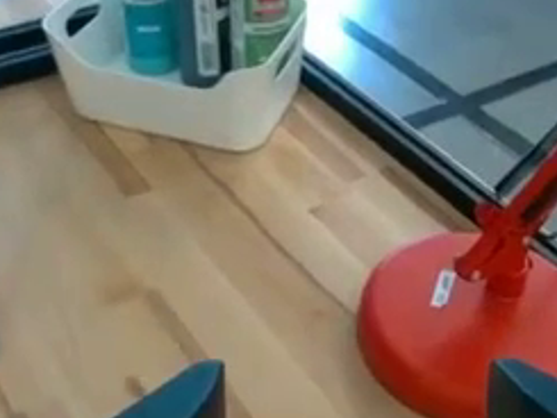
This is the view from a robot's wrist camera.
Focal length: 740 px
> I'd like the distance from the camera to point (30, 341).
about 46.5 centimetres
> Quick one: depth of point (483, 112)?
about 217.7 centimetres
> Tell me how far into the scene point (501, 371) sits, measured from the camera.
about 9.9 centimetres
> depth of point (496, 98)
about 224.2 centimetres
> Estimate the distance from the camera to point (408, 137).
about 61.5 centimetres
> Is point (348, 191) in front of point (537, 23), as seen from the camera? Yes or no?
yes
> Distance from point (408, 137) to point (30, 341)?
about 33.5 centimetres
